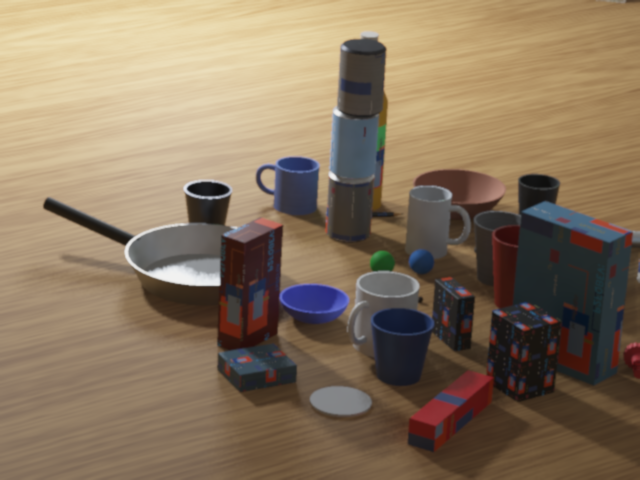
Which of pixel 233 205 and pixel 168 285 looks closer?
pixel 168 285

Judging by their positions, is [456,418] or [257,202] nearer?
[456,418]

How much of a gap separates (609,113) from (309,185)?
0.814 meters

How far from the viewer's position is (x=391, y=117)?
14.335 feet

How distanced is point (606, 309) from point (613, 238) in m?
0.108

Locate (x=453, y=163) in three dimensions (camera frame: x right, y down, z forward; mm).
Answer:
(238, -136, 4165)

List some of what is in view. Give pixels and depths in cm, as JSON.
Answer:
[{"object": "box", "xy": [450, 411], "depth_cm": 318.3}]

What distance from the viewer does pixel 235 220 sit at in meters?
3.870

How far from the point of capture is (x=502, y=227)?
3.601 metres

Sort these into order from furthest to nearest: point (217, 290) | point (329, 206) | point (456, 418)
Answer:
point (329, 206)
point (217, 290)
point (456, 418)

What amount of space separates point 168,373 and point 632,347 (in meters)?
0.678

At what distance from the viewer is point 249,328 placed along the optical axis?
340.6 centimetres

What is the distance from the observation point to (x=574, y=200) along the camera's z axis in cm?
403.1

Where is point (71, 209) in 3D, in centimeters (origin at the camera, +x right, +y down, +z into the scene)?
(-39.4, -4.8, 370.4)

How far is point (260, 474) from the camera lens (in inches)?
121.08

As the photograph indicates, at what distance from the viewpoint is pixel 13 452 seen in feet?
10.156

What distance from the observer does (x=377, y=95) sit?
3.710 metres

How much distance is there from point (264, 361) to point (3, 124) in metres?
1.099
